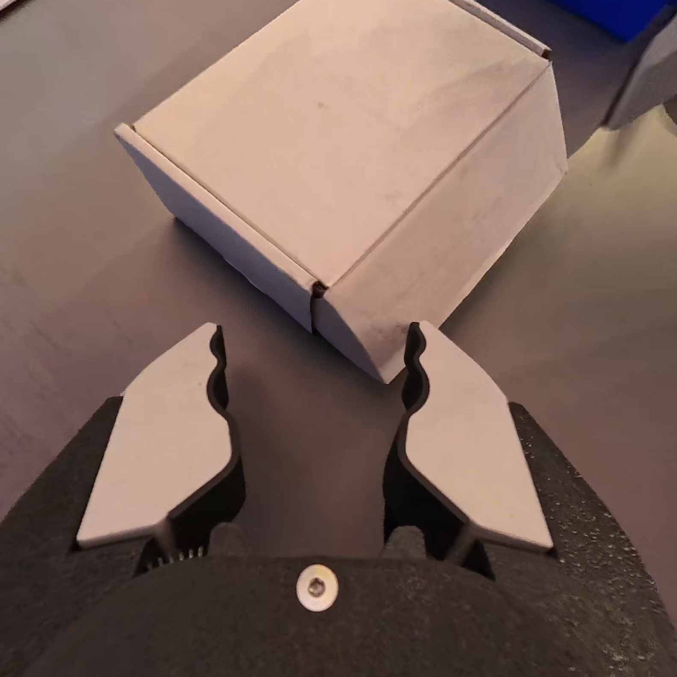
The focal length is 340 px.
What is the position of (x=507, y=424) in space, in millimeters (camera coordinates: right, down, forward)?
(40, 21, 84)

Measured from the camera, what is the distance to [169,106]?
13.8 cm

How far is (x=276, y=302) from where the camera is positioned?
163 millimetres

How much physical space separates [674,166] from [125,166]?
31.8 cm

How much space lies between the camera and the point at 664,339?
0.18m

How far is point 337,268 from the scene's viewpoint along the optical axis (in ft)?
0.40

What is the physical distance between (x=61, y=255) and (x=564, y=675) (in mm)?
231

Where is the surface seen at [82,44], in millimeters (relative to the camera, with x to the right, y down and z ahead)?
(-163, -186, 214)

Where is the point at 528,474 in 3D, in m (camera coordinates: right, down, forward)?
(0.039, 0.028, 0.072)

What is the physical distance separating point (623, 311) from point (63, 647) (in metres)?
0.24

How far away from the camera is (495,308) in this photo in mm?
181

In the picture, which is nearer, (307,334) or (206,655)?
(206,655)

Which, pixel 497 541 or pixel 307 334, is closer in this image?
pixel 497 541

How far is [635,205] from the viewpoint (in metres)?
0.20

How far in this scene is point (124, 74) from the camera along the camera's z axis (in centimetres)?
20.9

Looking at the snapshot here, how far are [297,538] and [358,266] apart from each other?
115 mm

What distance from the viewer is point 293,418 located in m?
0.16

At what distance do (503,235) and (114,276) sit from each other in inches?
7.67

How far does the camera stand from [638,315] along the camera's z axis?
0.18m

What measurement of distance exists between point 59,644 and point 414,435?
0.07 metres
